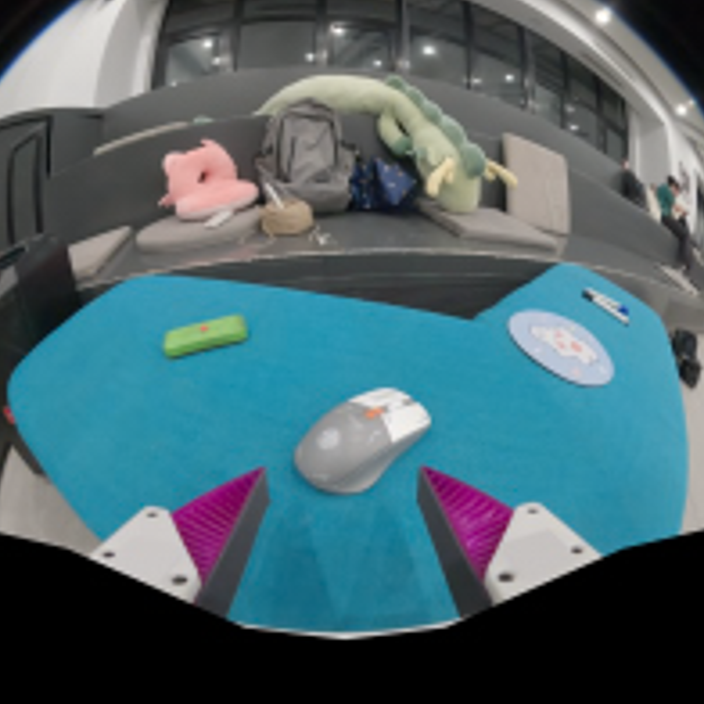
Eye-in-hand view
[INFO] deeper object, point (x=382, y=447) vs point (x=378, y=281): Point (x=378, y=281).
[INFO] closer to camera (point (x=493, y=123) vs point (x=562, y=332)): Point (x=562, y=332).
[INFO] farther from camera (point (x=235, y=188) vs point (x=235, y=414)): Point (x=235, y=188).
[INFO] point (x=105, y=278) depth from viewpoint: 584 mm.
